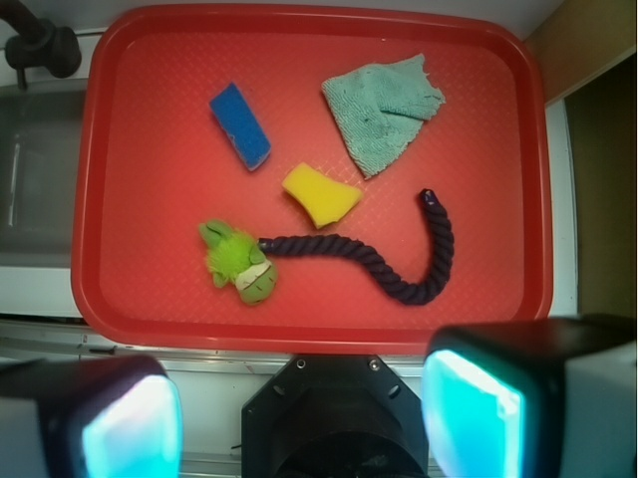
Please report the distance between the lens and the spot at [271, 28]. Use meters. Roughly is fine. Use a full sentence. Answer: The photo places the spot at [271, 28] at a depth of 0.28 m.
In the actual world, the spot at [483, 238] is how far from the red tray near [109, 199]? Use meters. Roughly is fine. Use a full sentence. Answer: The spot at [483, 238] and the red tray near [109, 199] are 0.32 m apart.
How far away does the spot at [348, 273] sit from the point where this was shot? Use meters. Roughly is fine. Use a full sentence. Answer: From where the picture was taken, the spot at [348, 273] is about 0.27 m away.
